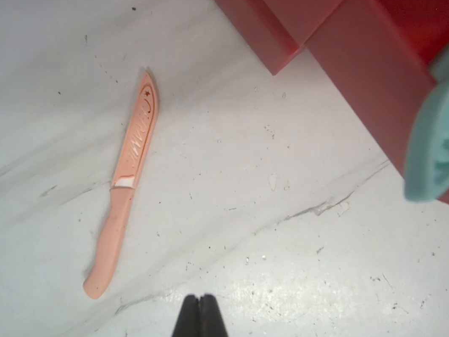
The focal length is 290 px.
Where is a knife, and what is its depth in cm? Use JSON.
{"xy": [145, 112], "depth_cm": 22.1}
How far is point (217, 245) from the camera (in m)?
0.226
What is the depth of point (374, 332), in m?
0.219
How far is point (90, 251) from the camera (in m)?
0.235
